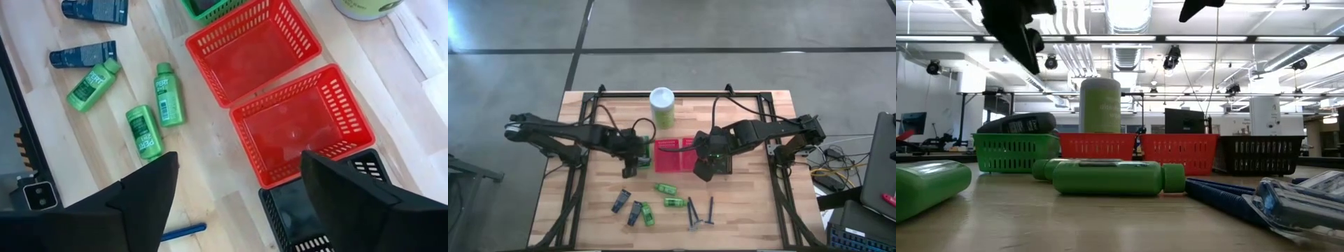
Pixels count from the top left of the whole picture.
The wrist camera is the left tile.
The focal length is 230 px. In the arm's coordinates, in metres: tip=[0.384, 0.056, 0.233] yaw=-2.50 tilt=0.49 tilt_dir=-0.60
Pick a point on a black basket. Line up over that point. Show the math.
Black basket: pixel (280, 217)
Going straight down, the gripper lands at: (256, 155)
Offset right in the image ≈ 0.033 m
Offset up in the image ≈ -0.091 m
Image right, in the arm's axes = (cos(yaw), sin(yaw)) = (cos(-2.50), sin(-2.50)) = (-0.801, -0.598)
Image up, in the arm's axes = (-sin(yaw), cos(yaw)) = (0.598, -0.801)
Move = offset right × image right + offset up × image up = 0.033 × (-0.801, -0.598) + (-0.091) × (0.598, -0.801) = (-0.081, 0.053) m
New position = tip + move = (0.384, 0.056) + (-0.081, 0.053) = (0.303, 0.109) m
Length of the move = √((-0.081)² + 0.053²) = 0.097 m
Lined up before the move (within 0.02 m)? 0.097 ≥ 0.02, so no
